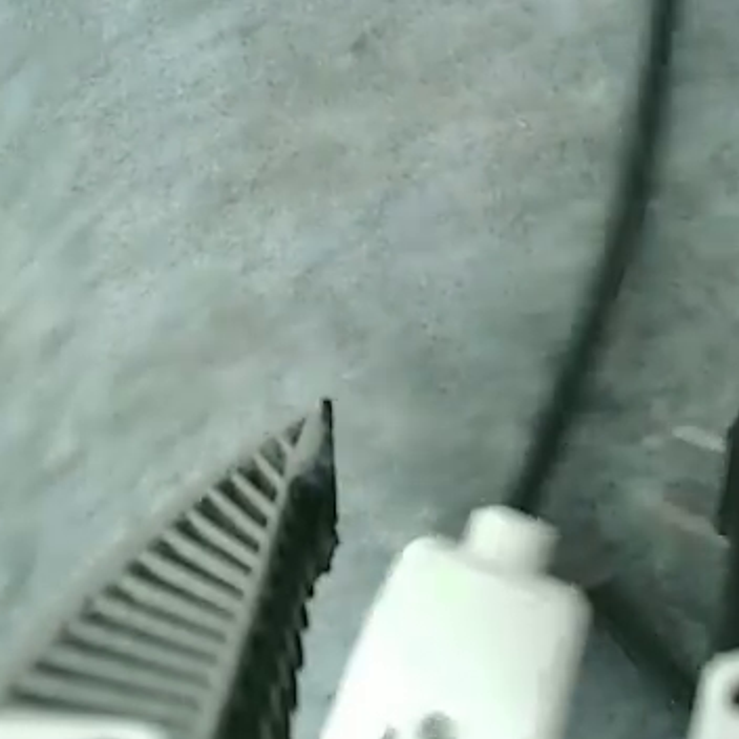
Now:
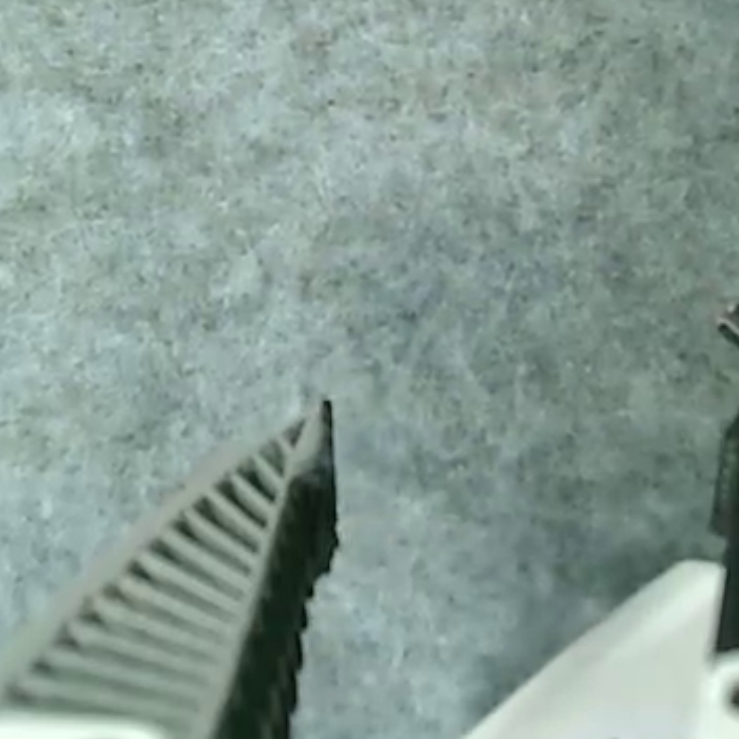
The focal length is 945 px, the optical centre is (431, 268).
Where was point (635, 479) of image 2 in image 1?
[415, 496]
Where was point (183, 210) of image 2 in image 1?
[15, 401]
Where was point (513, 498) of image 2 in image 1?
hidden
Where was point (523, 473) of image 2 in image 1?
hidden
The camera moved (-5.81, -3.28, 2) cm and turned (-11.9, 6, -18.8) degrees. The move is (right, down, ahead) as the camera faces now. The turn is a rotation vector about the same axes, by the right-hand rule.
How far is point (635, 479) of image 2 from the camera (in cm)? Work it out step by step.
Same point in image 1: (415, 496)
Lens distortion: small
Without the rotation = (415, 496) rotated by (11.9, -6, 18.8) degrees = (279, 267)
Disparity in x = 279 - 635 = -356 px
Pixels from centre = 279 - 431 = -152 px
Depth = (focal length × move right - pixels from centre × move ahead) / disparity = (945 × (-5.81) - (-152) × 2) / (-356) = (-5490.45 - (-304)) / (-356) = -5186.45 / (-356) = 14.6 cm
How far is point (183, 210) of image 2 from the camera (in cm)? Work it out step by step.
Same point in image 1: (15, 401)
Lens distortion: small
Without the rotation = (15, 401) rotated by (11.9, -6, 18.8) degrees = (-101, 42)
Disparity in x = -101 - 183 = -284 px
Pixels from centre = -101 - 431 = -532 px
Depth = (focal length × move right - pixels from centre × move ahead) / disparity = (945 × (-5.81) - (-532) × 2) / (-284) = (-5490.45 - (-1064)) / (-284) = -4426.45 / (-284) = 15.6 cm
